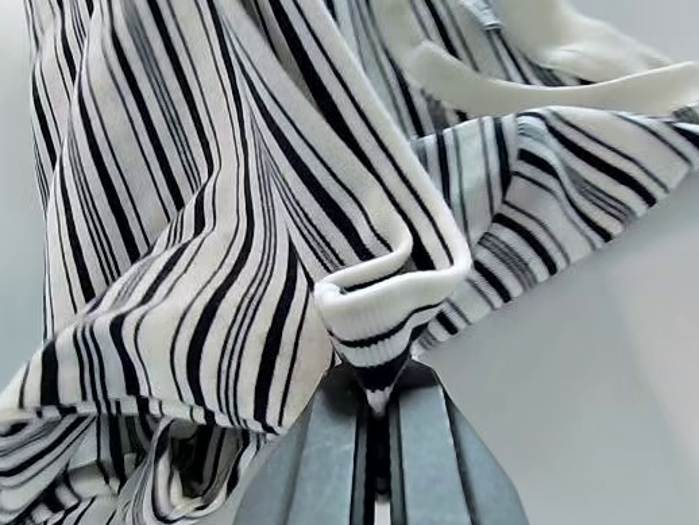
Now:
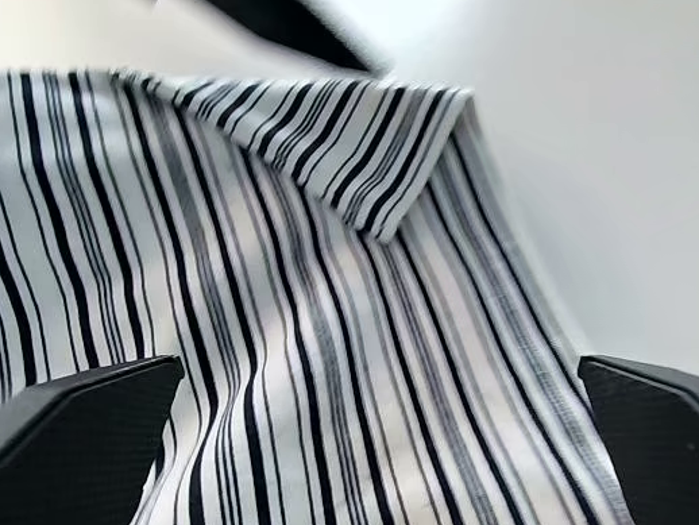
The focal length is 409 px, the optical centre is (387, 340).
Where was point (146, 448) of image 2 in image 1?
on the gripper
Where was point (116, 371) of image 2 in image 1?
on the gripper
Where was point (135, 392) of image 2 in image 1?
on the gripper
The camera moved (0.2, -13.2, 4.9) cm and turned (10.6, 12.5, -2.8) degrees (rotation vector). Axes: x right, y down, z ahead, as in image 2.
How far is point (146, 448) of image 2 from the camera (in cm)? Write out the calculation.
In image 1: it moves with the camera, so can't triangulate
Depth by eye ≈ 8.4 cm
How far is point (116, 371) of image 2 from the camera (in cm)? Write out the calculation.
In image 1: it moves with the camera, so can't triangulate
Depth by eye ≈ 7.8 cm
